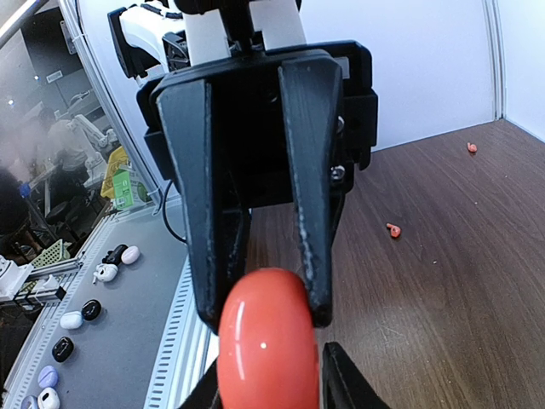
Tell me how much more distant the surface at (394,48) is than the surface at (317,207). It's 50.2 cm deeper.
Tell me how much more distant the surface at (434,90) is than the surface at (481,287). It's 32.9 cm deeper.
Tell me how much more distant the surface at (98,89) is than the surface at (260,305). It's 54.8 cm deeper.
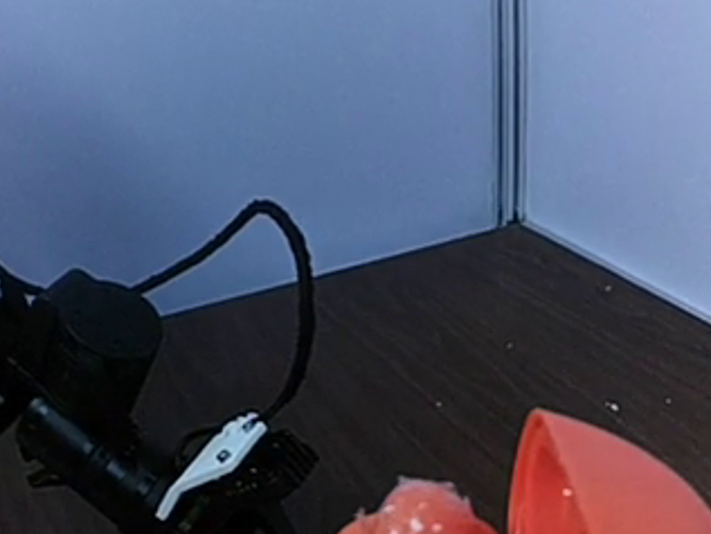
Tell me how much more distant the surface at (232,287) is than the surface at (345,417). It's 23.8 cm deeper.
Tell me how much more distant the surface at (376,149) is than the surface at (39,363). It's 49.9 cm deeper.
